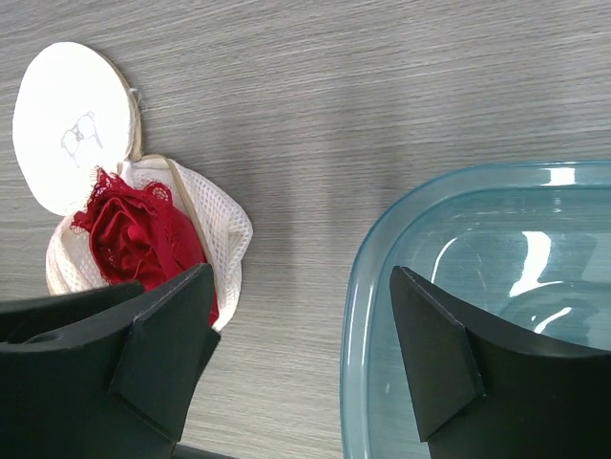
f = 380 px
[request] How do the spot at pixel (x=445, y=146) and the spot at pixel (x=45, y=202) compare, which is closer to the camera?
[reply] The spot at pixel (x=445, y=146).
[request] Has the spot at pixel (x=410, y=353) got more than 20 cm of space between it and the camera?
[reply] No.
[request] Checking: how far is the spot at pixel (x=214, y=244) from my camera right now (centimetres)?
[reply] 28.8 cm.
